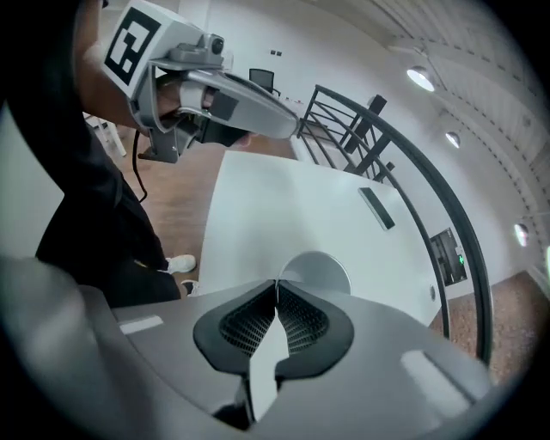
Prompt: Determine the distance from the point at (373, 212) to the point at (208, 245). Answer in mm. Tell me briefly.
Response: Between the point at (373, 212) and the point at (208, 245), the distance is 447mm.

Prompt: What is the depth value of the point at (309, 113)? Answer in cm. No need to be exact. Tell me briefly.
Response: The range from the camera to the point at (309, 113) is 160cm.

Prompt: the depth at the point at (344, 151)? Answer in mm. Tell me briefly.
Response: The z-distance from the camera to the point at (344, 151) is 1016mm.

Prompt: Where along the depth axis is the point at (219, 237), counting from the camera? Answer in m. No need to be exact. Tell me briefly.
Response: From the viewpoint of this photo, the point at (219, 237) is 0.21m away.

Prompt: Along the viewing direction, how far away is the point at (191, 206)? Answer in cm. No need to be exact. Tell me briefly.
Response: In camera coordinates, the point at (191, 206) has a depth of 112cm.

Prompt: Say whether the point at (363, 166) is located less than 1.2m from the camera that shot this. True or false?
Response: true

